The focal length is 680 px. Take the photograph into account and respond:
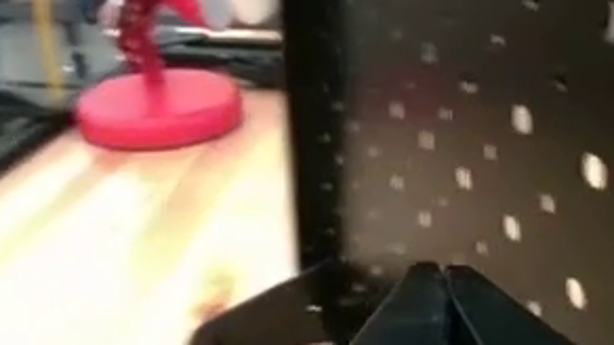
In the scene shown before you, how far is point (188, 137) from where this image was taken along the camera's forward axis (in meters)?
0.569

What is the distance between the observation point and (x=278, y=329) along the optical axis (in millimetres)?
348

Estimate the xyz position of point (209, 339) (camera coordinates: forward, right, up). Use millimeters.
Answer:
(354, -49, -85)

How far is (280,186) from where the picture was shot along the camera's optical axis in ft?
1.765

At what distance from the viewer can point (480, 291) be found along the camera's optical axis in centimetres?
9.1

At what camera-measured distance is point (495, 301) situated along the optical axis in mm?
86

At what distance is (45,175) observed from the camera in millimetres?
557

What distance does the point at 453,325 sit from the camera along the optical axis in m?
0.083

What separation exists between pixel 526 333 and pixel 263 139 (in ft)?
1.706

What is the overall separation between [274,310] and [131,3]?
29.0 centimetres

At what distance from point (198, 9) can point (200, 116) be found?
0.102 meters

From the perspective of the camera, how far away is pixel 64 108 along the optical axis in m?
0.584

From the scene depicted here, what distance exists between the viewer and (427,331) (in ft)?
0.254

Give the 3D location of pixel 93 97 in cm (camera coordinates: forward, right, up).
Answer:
(58.1, -17.2, 6.1)

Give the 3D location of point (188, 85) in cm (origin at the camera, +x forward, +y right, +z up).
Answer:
(60.2, -10.0, 7.5)
